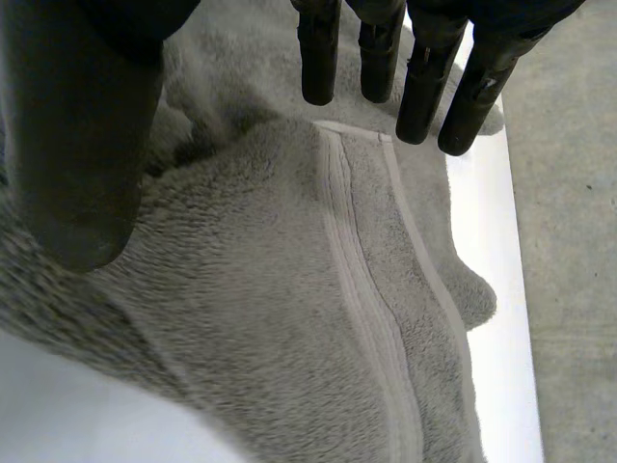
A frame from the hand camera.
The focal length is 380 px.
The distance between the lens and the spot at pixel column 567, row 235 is 21.3 inches.
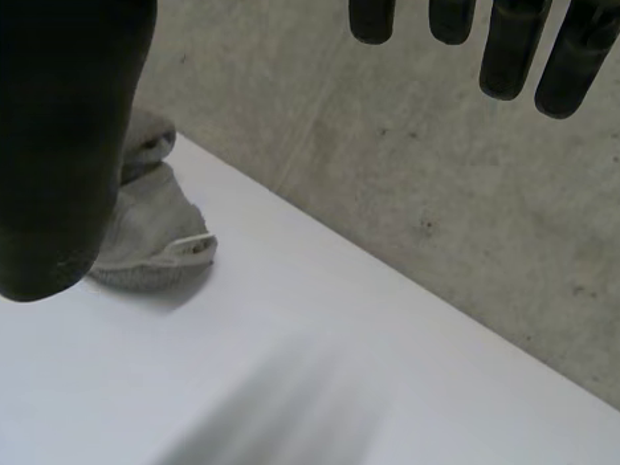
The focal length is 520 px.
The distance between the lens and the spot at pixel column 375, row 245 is 27.9 inches.
